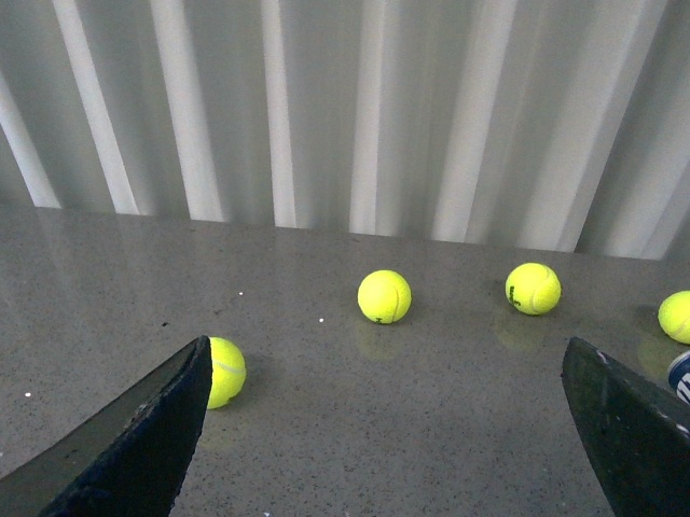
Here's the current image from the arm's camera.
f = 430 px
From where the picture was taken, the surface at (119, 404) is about 7.5cm away.
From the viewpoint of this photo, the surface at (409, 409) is 43.5cm away.
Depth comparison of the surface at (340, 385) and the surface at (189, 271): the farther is the surface at (189, 271).
